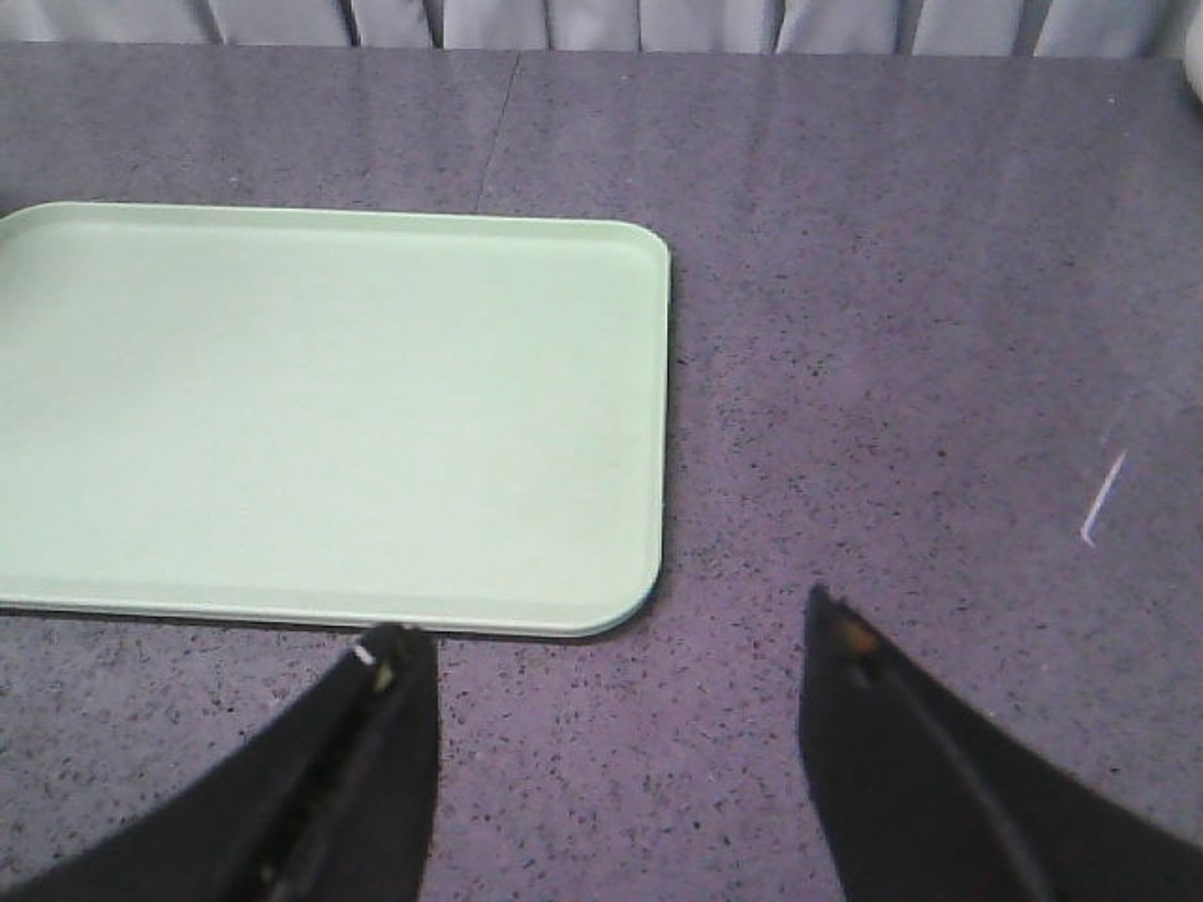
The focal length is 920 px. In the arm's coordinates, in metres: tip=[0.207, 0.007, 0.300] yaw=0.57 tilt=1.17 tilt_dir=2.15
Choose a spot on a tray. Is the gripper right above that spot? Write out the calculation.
Tray: at (277, 414)
Where the gripper would land: below the image
Error right in the image ~ -0.154 m
Error up in the image ~ 0.243 m
Image right, in the arm's axes = (cos(yaw), sin(yaw)) = (cos(0.57), sin(0.57)) = (0.842, 0.540)
Image up, in the arm's axes = (-sin(yaw), cos(yaw)) = (-0.540, 0.842)
Move = error right * image right + error up * image up = -0.154 * (0.842, 0.540) + 0.243 * (-0.540, 0.842) = (-0.261, 0.121) m
Goal = tip + move = (0.207, 0.007) + (-0.261, 0.121) = (-0.054, 0.128) m
Distance to move = sqrt((-0.261)**2 + 0.121**2) = 0.288 m
Lined up (within 0.02 m)? 0.288 >= 0.02, so no
